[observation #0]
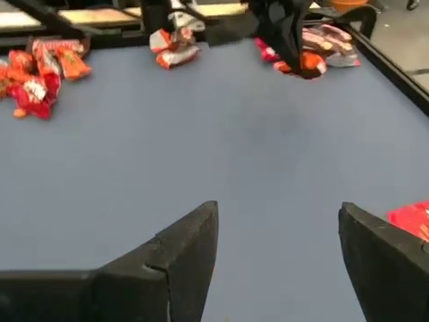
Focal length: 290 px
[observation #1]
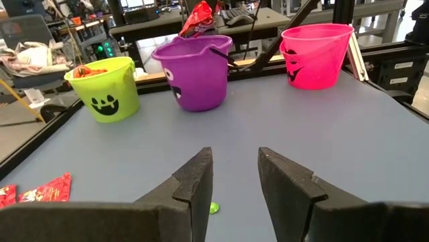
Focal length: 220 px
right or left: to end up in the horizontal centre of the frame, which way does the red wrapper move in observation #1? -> right
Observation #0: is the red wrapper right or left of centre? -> left
